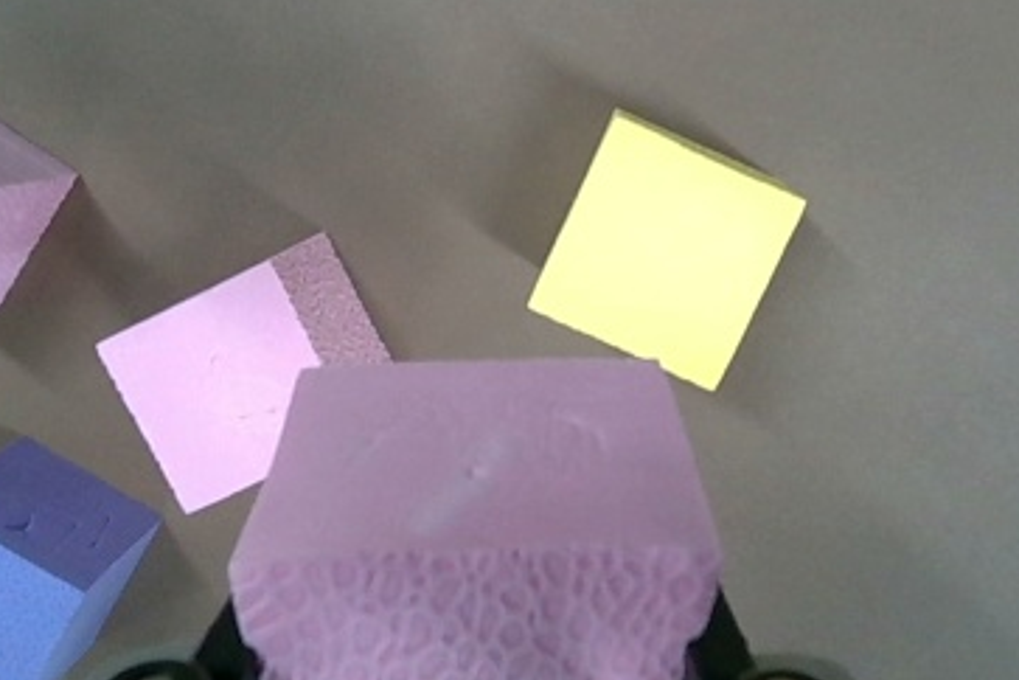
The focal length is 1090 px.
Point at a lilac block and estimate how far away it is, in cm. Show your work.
Position in the image: (203, 372)
Edges: (142, 431), (366, 315)
Span in pixels = sqrt((366 - 142)^2 + (431 - 315)^2) = 252 px
Actual span ≈ 8.0 cm
Depth = focal length * actual span / span in pixels = 1090 * 8.0 / 252 = 34.6 cm
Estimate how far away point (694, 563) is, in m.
0.126
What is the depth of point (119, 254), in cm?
38.8
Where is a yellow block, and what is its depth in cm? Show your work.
Position in the image: (672, 240)
Edges: (573, 208), (762, 294)
Span in pixels = sqrt((762 - 573)^2 + (294 - 208)^2) = 208 px
Actual span ≈ 6.0 cm
Depth = focal length * actual span / span in pixels = 1090 * 6.0 / 208 = 31.4 cm
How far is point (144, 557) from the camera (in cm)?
40.3
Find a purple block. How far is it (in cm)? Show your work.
Position in the image: (478, 554)
Edges: (242, 622), (703, 622)
Span in pixels = 703 - 242 = 461 px
Actual span ≈ 5.4 cm
Depth = focal length * actual span / span in pixels = 1090 * 5.4 / 461 = 12.8 cm
